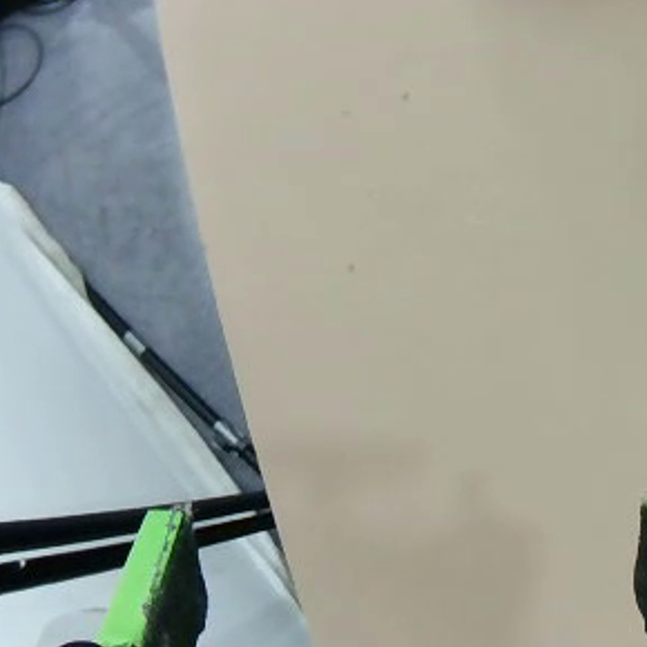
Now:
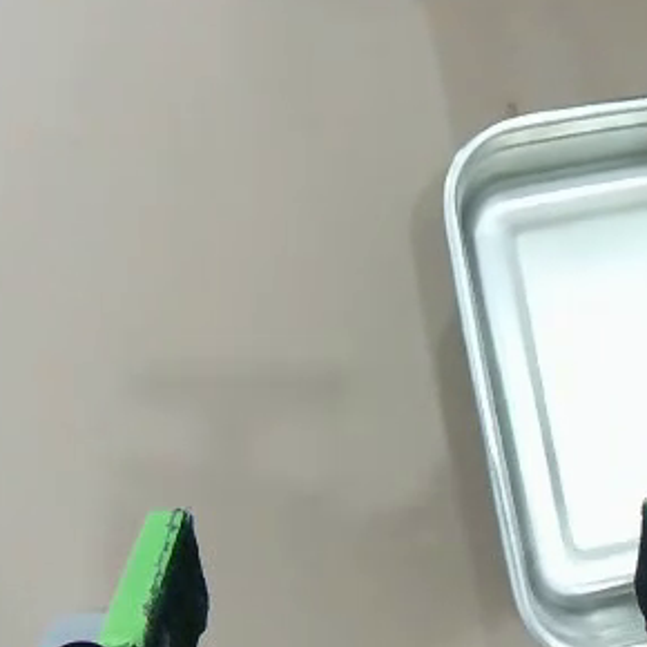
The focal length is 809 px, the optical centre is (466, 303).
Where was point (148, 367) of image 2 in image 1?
[504, 260]
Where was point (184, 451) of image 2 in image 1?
[546, 323]
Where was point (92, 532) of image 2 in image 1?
[470, 407]
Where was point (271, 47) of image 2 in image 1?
[554, 4]
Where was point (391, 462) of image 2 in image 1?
out of view
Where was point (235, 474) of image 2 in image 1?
[592, 334]
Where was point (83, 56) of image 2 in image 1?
[392, 28]
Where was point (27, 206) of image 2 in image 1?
[368, 150]
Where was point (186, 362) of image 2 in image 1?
[537, 252]
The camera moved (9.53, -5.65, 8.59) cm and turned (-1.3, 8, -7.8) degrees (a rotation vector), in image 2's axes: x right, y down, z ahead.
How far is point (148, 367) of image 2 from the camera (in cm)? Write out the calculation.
Match in image 1: (504, 260)
Lens distortion: too large to triangulate
Depth ≈ 30.9 cm
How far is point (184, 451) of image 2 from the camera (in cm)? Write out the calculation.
Match in image 1: (546, 323)
Lens distortion: too large to triangulate
Depth ≈ 30.5 cm
